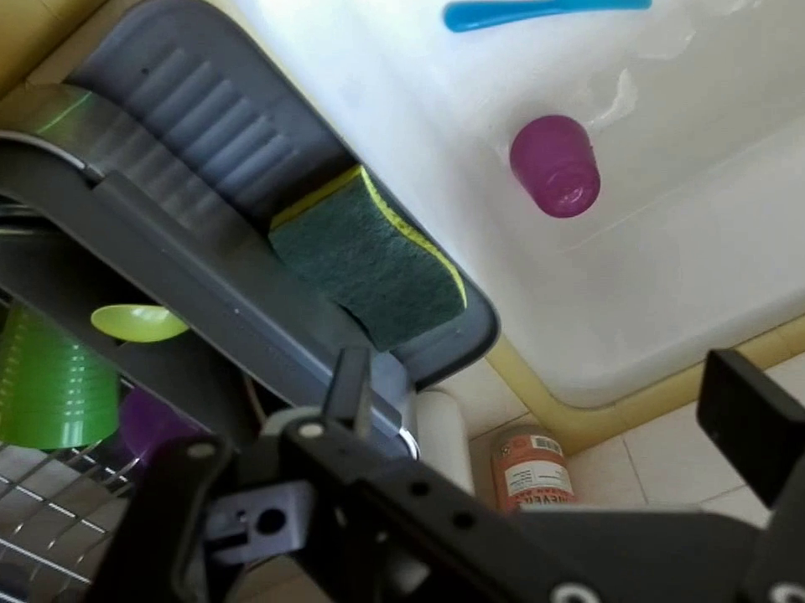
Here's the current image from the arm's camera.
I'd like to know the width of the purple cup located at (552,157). 66 mm
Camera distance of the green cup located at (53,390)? 361 mm
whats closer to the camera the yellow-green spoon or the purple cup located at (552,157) The yellow-green spoon
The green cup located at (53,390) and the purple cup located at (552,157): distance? 409 mm
